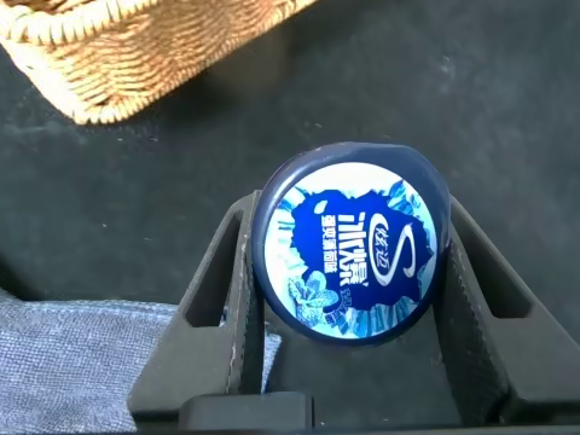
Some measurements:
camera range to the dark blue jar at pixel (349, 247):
0.088 metres.
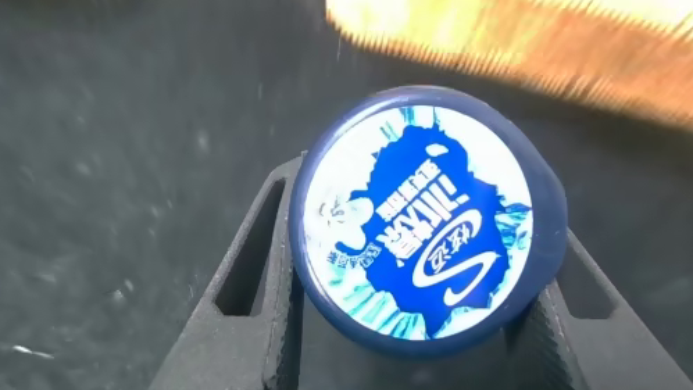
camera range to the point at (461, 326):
0.077 metres.
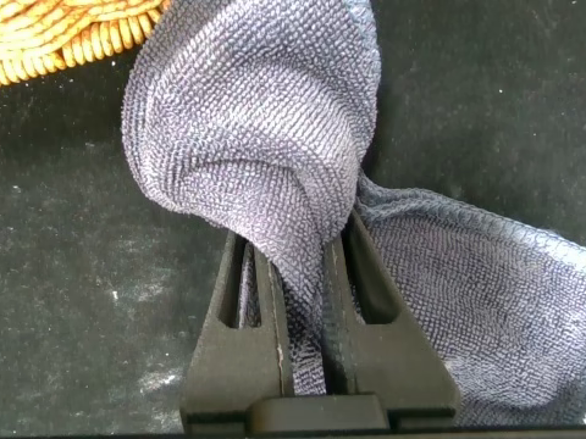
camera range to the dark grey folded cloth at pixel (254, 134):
0.080 metres.
